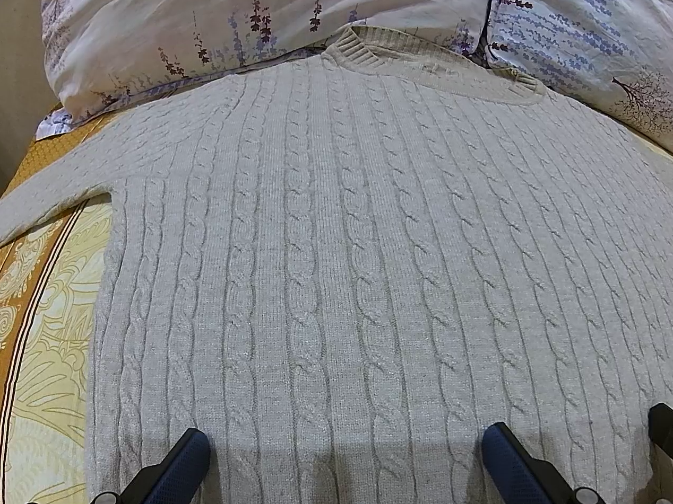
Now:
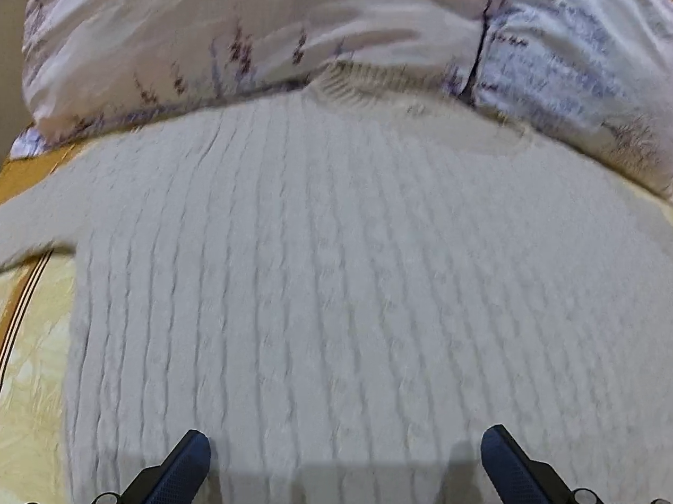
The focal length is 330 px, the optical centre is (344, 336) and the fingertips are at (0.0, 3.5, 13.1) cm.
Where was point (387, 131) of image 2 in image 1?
[404, 84]
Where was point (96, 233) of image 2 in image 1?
[130, 178]
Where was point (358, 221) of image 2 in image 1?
[381, 163]
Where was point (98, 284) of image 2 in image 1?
[133, 220]
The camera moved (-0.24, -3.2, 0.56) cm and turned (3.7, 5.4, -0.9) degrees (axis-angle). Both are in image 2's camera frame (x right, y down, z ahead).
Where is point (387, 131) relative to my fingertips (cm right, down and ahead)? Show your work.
Match in image 1: (404, 84)
Lens distortion: too large to triangulate
Depth by eye: about 23.5 cm
Right of the camera: about 3.6 cm
Down from the camera: about -17.2 cm
Offset = (right, down, depth) - fingertips = (3.6, -17.2, 23.5) - (0.0, 3.5, 13.1) = (3.6, -20.7, 10.4) cm
Between the fingers? no
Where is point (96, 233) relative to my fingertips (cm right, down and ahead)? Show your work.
Match in image 1: (130, 178)
Lens distortion: too large to triangulate
Depth by eye: about 15.7 cm
Right of the camera: about -15.6 cm
Down from the camera: about -6.5 cm
Offset = (right, down, depth) - fingertips = (-15.6, -6.5, 15.7) - (0.0, 3.5, 13.1) = (-15.6, -10.0, 2.6) cm
Between the fingers? no
